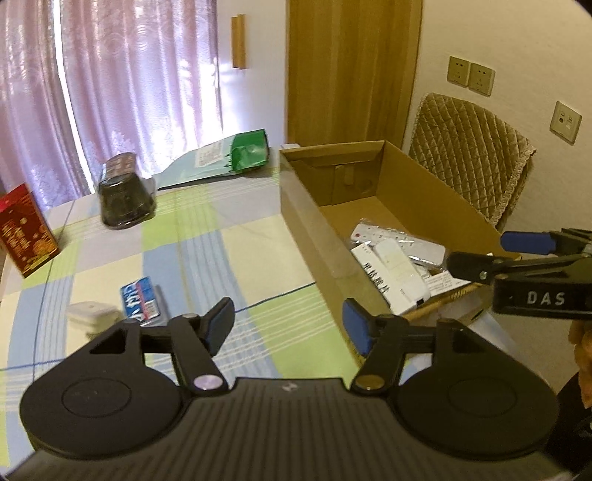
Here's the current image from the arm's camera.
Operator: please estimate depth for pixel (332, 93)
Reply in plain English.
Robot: 71.5 cm or so.
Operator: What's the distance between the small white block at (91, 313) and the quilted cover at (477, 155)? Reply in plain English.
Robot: My estimate is 92.8 cm.
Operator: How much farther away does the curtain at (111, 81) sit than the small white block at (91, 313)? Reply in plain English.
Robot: My estimate is 73.0 cm.
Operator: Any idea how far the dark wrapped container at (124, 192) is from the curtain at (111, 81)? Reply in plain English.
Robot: Around 104.5 cm, point to point.
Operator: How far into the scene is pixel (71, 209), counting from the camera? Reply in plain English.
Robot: It's roughly 52.0 cm from the lens.
